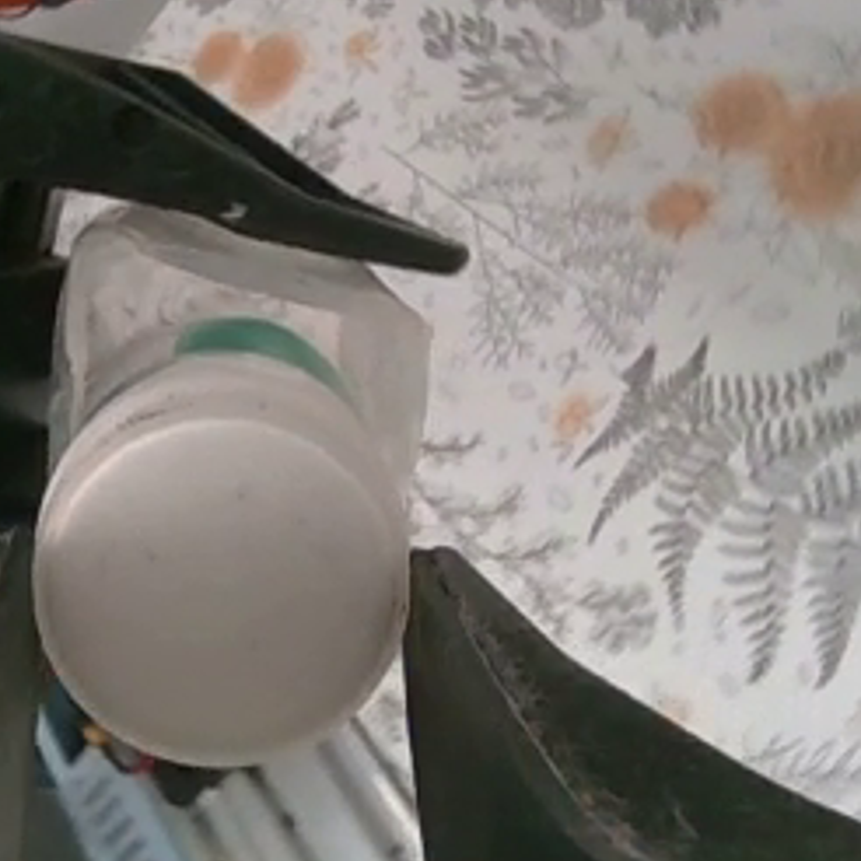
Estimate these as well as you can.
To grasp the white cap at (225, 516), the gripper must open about 0.036 metres.
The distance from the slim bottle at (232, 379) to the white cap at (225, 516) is 0.015 metres.
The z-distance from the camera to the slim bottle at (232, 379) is 0.142 metres.
